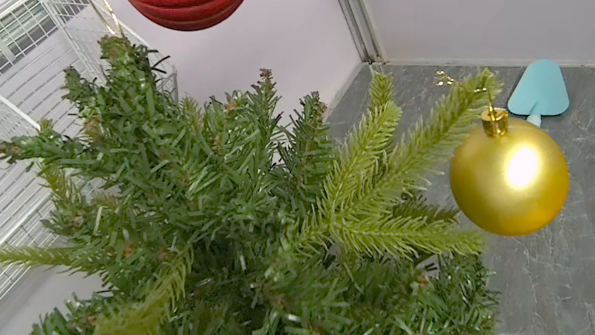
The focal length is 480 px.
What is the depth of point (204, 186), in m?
0.228
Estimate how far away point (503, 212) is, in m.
0.239
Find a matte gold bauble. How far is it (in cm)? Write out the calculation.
Location: (510, 171)
Opposite edges: (477, 224), (543, 130)
Span in the image = sqrt((543 - 477)^2 + (224 - 130)^2) = 115 px
Physical span ≈ 5.5 cm
Distance = focal length * physical span / span in the image = 480 * 5.5 / 115 = 23.0 cm
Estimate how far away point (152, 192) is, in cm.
21.5
